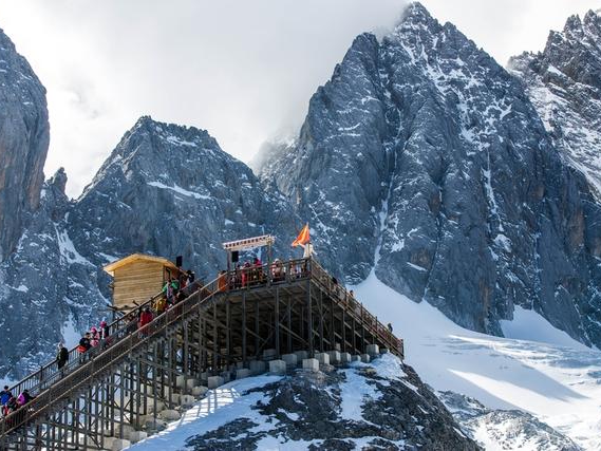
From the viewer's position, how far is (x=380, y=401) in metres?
54.8

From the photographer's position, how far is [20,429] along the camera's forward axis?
147ft

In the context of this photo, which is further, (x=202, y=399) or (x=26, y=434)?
(x=202, y=399)

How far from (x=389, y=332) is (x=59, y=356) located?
2546 cm

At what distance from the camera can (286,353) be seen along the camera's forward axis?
5879 cm

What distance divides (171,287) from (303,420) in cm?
1140

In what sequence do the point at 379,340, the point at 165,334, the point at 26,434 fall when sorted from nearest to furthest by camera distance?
the point at 26,434, the point at 165,334, the point at 379,340

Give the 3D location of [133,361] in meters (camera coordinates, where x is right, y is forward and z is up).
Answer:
(-7.97, 51.04, -6.51)

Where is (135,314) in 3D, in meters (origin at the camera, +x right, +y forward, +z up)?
(-9.02, 58.48, -4.86)

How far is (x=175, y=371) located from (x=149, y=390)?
31.9ft

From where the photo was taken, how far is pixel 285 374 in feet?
182

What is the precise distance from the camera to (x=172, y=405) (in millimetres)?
53837

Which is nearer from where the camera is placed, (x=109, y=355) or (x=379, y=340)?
(x=109, y=355)

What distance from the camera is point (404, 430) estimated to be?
177ft

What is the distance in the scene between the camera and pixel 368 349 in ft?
210

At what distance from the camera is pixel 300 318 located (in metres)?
60.6

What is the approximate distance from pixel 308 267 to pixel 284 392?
8.16 m

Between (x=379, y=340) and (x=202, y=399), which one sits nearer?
(x=202, y=399)

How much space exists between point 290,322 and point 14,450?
19083 mm

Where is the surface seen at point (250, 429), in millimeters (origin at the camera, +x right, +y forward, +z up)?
(-2301, 49458, -9450)

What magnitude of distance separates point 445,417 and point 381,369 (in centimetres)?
465

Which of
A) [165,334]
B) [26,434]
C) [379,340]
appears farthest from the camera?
[379,340]

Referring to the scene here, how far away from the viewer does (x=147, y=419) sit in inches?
2068
